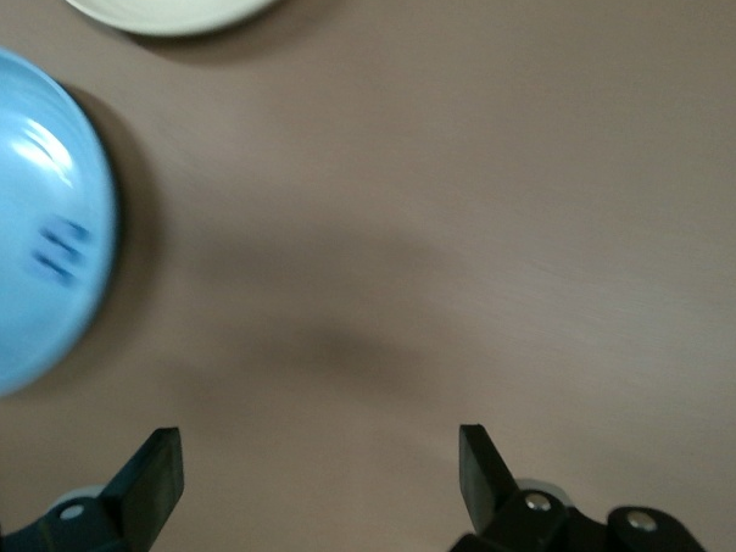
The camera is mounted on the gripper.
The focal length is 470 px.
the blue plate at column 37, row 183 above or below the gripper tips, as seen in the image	above
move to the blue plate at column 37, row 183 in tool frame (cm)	left: 17, up: 9, forward: 13
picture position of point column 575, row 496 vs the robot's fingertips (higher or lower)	lower
